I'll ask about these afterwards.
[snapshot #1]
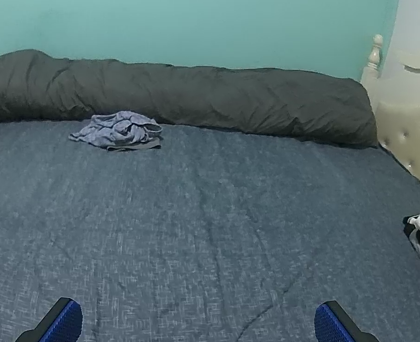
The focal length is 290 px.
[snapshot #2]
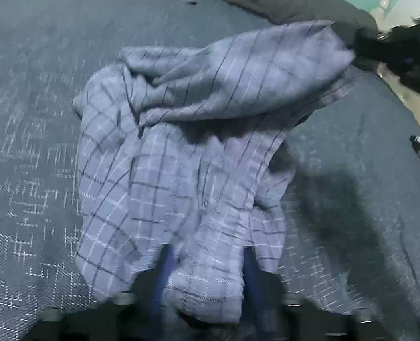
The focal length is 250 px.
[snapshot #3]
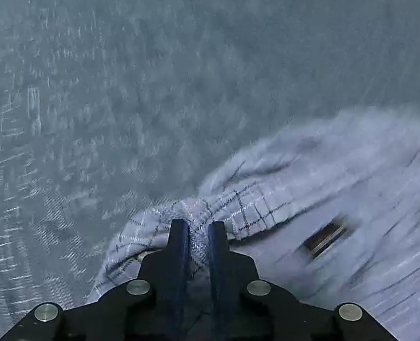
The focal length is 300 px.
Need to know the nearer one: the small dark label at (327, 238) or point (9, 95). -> the small dark label at (327, 238)
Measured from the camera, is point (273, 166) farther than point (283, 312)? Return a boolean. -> true
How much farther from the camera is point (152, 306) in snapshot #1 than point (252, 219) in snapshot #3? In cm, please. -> 26.4 centimetres
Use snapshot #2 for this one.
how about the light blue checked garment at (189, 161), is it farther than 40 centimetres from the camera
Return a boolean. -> false
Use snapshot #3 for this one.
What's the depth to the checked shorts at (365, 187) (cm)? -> approx. 15.1 centimetres
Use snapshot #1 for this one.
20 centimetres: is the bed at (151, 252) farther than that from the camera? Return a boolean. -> true
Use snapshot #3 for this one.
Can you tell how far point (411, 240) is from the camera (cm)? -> approx. 13.2 centimetres
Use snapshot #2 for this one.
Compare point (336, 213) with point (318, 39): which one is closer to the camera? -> point (318, 39)
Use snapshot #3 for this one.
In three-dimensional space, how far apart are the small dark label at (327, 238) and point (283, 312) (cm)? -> approx. 7.4 centimetres
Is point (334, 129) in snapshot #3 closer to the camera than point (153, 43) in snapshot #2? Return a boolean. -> true
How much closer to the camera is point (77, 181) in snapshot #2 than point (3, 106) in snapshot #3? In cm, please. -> 3.5 centimetres
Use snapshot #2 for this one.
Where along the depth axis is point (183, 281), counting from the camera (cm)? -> approx. 10.1 centimetres
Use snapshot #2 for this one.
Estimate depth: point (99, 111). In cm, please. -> approx. 15.9 centimetres
